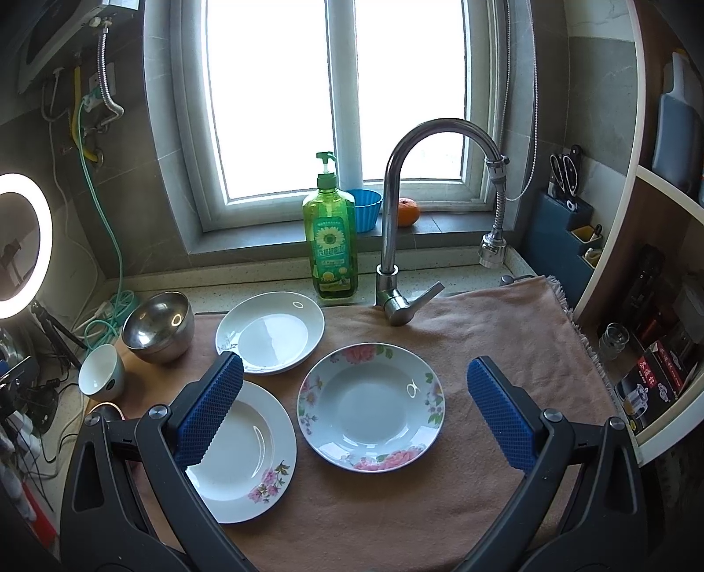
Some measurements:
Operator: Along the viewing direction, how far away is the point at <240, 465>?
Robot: 25.0cm.
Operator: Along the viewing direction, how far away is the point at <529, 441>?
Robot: 5.9cm.
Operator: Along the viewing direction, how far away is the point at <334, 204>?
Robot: 43.2cm.
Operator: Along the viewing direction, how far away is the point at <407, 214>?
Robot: 57.3cm.
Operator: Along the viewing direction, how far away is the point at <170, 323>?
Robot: 39.7cm.
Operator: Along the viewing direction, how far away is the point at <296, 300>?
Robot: 46.5cm.
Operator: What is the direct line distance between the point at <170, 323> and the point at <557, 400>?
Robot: 64.4cm.
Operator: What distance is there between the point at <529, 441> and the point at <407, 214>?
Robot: 55.2cm.
